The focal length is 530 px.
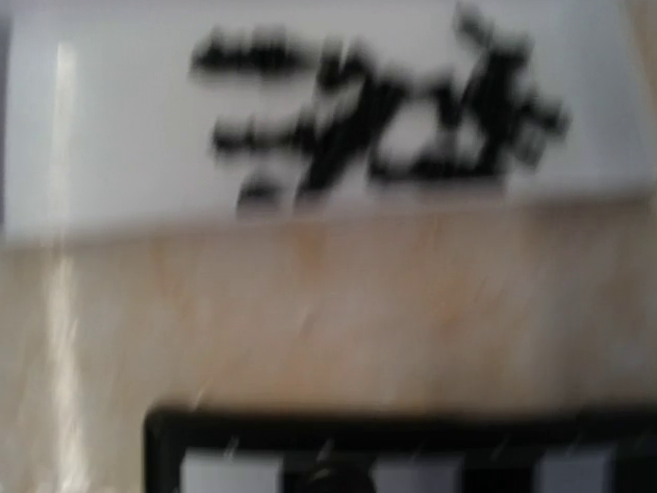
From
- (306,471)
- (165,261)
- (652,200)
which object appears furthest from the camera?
(652,200)

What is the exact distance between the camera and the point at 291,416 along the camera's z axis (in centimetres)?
18.1

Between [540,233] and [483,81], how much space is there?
0.07 metres

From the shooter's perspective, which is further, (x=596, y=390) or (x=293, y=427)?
(x=596, y=390)

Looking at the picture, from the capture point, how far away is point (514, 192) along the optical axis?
0.21 meters

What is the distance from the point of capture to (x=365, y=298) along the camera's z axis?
0.20 m

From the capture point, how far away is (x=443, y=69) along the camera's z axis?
0.700 feet

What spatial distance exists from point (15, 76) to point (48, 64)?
0.049ft

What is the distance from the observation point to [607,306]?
0.691 feet

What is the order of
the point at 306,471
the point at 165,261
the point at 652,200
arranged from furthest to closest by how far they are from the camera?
the point at 652,200 > the point at 165,261 > the point at 306,471

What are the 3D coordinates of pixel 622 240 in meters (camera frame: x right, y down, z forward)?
(0.129, -0.003, 0.215)

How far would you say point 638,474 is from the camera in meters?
0.19

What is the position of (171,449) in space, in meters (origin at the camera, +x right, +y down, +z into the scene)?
(-0.053, 0.069, 0.169)

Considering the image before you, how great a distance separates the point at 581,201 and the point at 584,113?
0.04m

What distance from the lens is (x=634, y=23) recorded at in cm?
23.3

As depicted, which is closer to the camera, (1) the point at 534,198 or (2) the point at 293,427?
(2) the point at 293,427

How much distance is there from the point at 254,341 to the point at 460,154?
0.11m

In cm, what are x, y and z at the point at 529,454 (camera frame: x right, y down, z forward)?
(7.4, 7.7, 18.2)

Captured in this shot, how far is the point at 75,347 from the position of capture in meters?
0.18

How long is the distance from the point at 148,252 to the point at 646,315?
210 millimetres

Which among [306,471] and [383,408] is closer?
[306,471]

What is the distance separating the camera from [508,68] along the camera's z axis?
216 mm

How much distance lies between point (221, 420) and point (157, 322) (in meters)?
0.04
